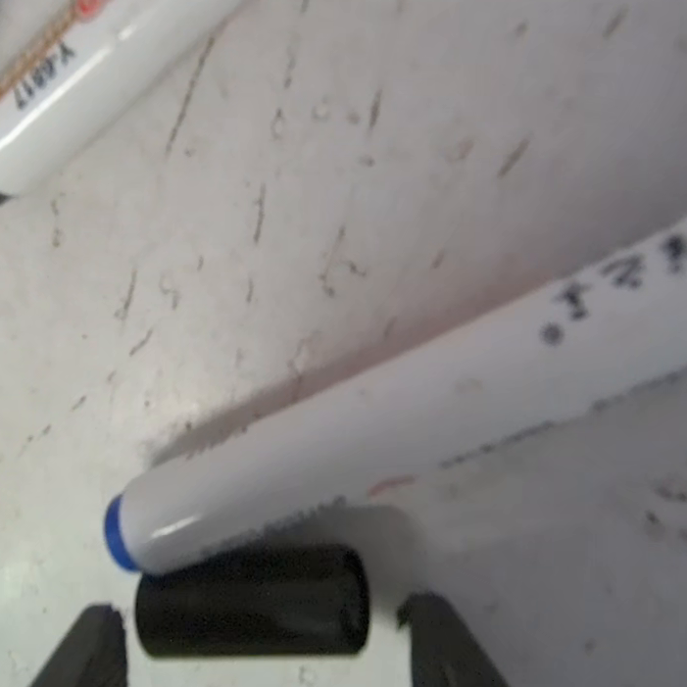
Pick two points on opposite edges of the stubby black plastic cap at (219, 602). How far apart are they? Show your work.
Actual span ≈ 3.5 cm
Edges: (134, 604), (369, 599)
Apparent span = √((369 − 134)² + (604 − 599)²) = 235 px
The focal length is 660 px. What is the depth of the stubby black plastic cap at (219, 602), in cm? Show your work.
Distance = focal length × actual span ÷ apparent span = 660 × 3.5 ÷ 235 = 9.8 cm
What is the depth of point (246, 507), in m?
0.089
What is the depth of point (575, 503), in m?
0.084
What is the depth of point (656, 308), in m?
0.065
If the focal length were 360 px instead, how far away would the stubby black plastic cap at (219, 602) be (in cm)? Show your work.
Distance = focal length × actual span ÷ apparent span = 360 × 3.5 ÷ 235 = 5.4 cm
